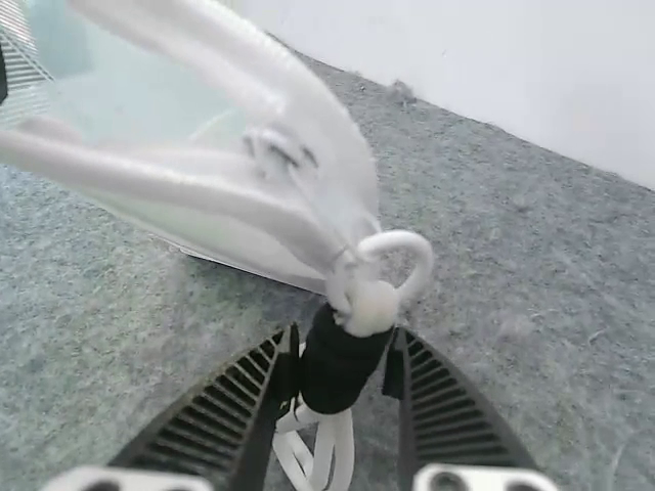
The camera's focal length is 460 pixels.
Estimate the true distance between pixel (x=291, y=399) and pixel (x=30, y=230). Report lengths in millimeters. Answer in JSON. Answer: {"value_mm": 235}
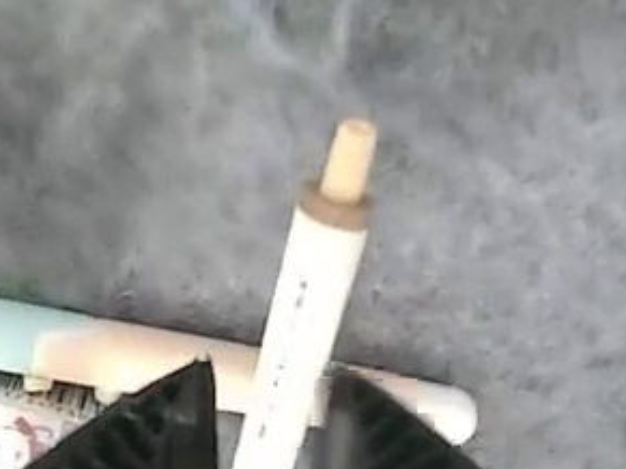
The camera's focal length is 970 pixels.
Estimate the true distance between pixel (x=304, y=272) and pixel (x=577, y=424). Report lengths in millimeters. Answer in JSON. Answer: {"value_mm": 79}
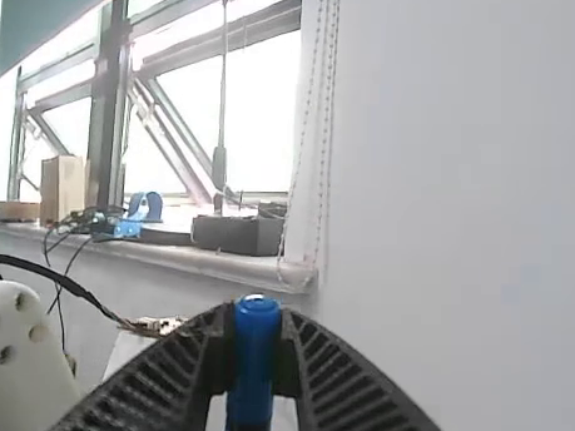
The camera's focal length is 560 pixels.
Estimate the true distance between pixel (x=520, y=103) and pixel (x=254, y=158). Report lengths in millimeters. Answer in JSON. Answer: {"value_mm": 608}
